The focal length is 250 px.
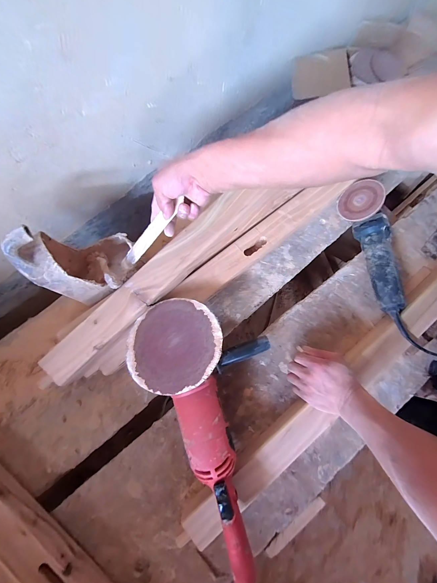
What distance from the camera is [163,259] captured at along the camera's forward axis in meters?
0.472

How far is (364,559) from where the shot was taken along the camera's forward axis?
3.328 feet

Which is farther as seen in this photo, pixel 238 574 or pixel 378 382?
pixel 378 382

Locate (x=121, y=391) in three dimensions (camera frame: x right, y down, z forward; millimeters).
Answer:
(-206, 216, 523)

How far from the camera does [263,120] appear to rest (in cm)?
71.6

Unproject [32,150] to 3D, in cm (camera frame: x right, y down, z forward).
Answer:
(-28.0, -21.1, 39.3)

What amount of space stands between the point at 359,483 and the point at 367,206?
1248mm

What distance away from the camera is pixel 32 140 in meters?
0.382

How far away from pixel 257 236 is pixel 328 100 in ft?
0.932

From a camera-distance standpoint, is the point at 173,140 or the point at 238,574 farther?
the point at 173,140

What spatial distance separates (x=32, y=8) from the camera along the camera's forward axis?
28.5 centimetres

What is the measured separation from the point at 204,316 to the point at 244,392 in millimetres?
197

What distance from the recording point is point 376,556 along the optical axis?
3.309 feet

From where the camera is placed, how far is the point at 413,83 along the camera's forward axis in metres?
0.231

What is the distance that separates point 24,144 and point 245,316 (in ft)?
1.543

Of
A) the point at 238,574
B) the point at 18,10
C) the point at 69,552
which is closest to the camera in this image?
the point at 18,10

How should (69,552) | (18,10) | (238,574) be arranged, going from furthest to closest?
(69,552)
(238,574)
(18,10)

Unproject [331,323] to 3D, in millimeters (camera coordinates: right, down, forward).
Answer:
(255, 74, 546)

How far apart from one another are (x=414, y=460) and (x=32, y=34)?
2.142 ft

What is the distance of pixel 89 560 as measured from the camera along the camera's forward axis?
44.2 cm

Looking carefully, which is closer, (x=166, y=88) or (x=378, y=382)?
(x=166, y=88)

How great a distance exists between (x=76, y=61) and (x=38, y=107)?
7.9 cm

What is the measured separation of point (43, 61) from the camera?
327 millimetres
